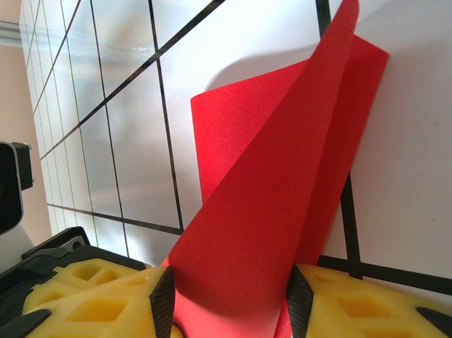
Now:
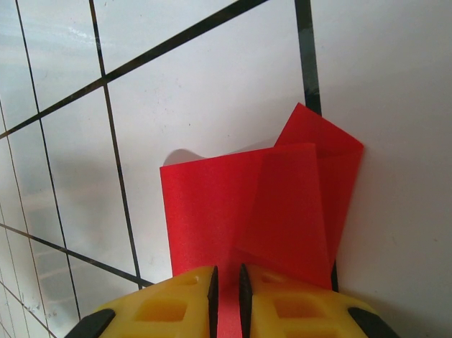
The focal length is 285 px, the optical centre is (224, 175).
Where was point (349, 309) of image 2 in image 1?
on the gripper
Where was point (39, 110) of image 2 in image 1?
[105, 96]
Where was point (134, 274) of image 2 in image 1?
[178, 227]
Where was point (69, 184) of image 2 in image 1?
[127, 155]
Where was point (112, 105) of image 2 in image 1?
[163, 74]
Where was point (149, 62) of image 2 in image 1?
[193, 28]
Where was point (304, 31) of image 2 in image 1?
out of view
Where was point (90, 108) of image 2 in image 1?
[145, 82]
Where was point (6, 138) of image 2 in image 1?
[79, 129]
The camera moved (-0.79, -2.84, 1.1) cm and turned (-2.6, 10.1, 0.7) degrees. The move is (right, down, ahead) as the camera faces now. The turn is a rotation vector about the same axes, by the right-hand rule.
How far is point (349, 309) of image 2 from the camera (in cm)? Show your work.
Match in image 1: it moves with the camera, so can't triangulate
Estimated depth ≈ 6.2 cm
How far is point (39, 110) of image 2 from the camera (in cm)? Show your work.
Match in image 1: (105, 96)
Lens distortion: small
With the camera's turn undone = (105, 96) rotated by (2.6, -10.1, -0.7) degrees = (37, 75)
Shift in y = 75 - 110 = -35 px
Pixels from centre = 75 - 175 = -100 px
Depth = (focal length · move down - pixels from centre · move ahead) / shift = (285 · (-2.84) - (-100) · 1.1) / (-35) = (-809.4 - (-110)) / (-35) = -699.4 / (-35) = 20.0 cm
